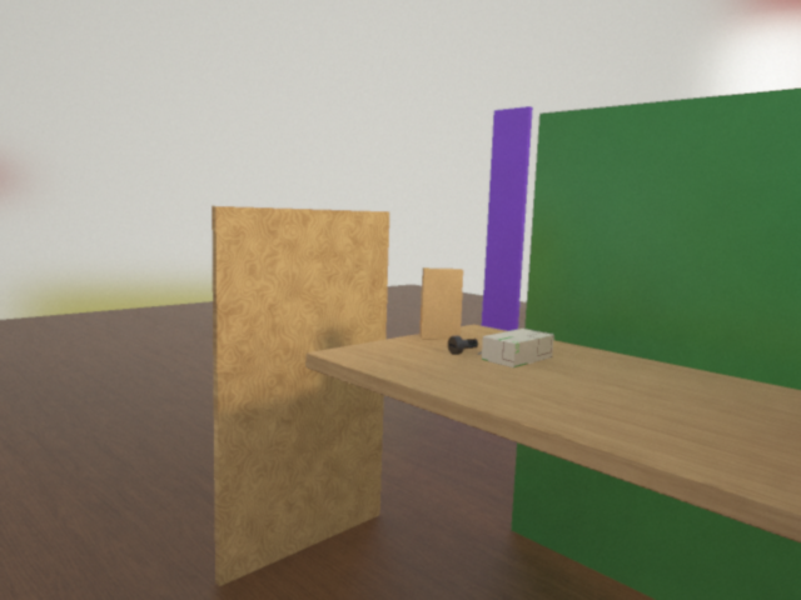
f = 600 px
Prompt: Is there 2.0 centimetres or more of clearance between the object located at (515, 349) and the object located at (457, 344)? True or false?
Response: true

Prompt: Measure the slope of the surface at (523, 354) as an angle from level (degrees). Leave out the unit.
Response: 90

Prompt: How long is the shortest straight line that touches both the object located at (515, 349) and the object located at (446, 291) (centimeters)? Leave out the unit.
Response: 14.2

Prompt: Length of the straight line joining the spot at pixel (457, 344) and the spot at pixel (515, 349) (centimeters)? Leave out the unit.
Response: 11.9

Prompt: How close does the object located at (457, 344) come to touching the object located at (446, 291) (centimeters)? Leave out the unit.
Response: 10.9

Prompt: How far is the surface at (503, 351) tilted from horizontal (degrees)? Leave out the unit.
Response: 90

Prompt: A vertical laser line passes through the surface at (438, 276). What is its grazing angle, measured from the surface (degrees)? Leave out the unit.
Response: 1

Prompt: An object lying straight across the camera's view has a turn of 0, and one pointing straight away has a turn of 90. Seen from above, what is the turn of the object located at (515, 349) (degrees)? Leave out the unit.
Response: 45

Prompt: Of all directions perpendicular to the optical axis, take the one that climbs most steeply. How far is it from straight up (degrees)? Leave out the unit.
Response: 9

